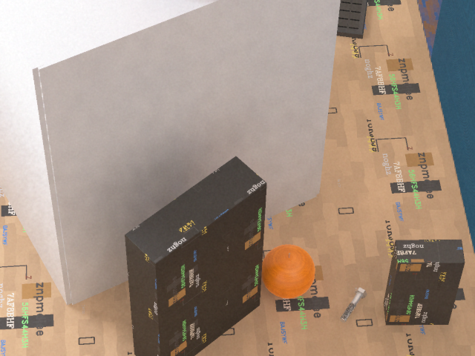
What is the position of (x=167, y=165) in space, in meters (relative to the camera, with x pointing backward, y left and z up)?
(-1.896, 0.095, 0.017)

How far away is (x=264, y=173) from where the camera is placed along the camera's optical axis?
2.034m

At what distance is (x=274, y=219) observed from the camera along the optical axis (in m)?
2.131

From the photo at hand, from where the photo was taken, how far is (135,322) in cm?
190.3

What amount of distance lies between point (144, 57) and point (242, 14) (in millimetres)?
136

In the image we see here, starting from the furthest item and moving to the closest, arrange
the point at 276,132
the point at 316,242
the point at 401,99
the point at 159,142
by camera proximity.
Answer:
the point at 401,99, the point at 316,242, the point at 276,132, the point at 159,142

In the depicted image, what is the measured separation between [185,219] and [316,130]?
33.7 cm

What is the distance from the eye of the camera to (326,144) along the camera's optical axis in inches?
87.45

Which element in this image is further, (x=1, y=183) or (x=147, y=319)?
(x=1, y=183)

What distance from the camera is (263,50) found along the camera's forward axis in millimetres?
1816

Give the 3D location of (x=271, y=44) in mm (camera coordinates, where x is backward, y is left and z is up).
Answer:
(-1813, -44, 173)

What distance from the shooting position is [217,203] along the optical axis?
1778 millimetres

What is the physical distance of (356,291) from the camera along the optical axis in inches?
80.44

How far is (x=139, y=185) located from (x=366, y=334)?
1.315 ft

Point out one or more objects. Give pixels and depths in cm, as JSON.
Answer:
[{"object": "bolt", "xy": [353, 303], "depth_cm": 202.8}]

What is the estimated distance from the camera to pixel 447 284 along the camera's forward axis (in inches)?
76.26

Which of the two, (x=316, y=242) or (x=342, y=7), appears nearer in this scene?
(x=316, y=242)

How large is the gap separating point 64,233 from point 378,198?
526 millimetres
